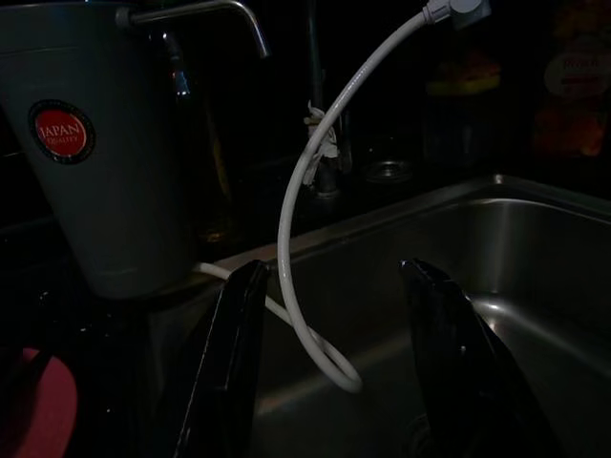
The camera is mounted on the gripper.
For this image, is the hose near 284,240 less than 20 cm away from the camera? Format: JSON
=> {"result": false}
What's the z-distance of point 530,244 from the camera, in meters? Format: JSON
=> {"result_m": 0.510}
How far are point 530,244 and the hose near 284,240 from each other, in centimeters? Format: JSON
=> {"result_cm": 36.5}
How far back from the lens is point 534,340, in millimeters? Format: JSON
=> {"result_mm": 504}
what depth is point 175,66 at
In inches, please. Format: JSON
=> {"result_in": 14.5}
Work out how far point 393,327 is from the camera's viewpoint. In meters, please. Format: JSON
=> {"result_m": 0.524}
